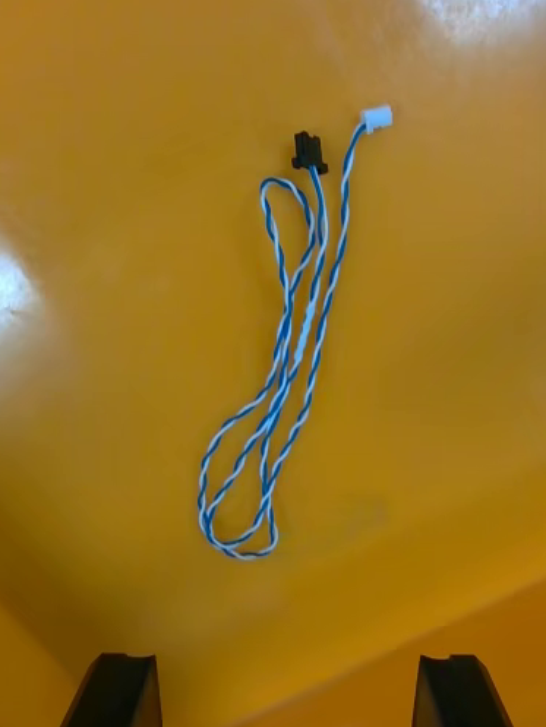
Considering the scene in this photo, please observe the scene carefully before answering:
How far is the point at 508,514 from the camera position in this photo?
0.216m

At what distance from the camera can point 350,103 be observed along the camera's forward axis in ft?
0.575

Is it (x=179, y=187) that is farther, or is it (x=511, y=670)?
(x=511, y=670)

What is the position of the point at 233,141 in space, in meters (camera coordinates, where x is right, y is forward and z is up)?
(-0.012, 0.178, 0.067)

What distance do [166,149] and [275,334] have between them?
66mm

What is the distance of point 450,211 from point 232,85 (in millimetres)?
77

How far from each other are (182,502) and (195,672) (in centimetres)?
8.1

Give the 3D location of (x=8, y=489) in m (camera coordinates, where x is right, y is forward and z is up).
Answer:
(-0.098, 0.213, -0.047)

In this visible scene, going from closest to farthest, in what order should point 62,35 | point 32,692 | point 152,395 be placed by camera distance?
1. point 62,35
2. point 152,395
3. point 32,692

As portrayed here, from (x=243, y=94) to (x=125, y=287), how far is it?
0.070 meters

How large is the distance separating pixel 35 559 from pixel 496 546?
0.179 m

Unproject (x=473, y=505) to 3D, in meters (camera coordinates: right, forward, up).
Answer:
(0.076, 0.215, -0.054)

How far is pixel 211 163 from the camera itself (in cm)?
18.0

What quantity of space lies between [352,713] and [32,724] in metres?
0.125

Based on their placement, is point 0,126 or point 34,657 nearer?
point 0,126

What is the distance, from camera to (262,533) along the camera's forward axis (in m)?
0.217

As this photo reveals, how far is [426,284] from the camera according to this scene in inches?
7.52

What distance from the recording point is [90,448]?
20.8 cm

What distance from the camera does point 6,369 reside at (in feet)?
0.654

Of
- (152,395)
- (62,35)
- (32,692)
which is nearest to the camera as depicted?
(62,35)

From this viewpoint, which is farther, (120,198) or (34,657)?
(34,657)

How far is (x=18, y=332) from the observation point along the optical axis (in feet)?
0.642

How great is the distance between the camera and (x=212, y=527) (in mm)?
217
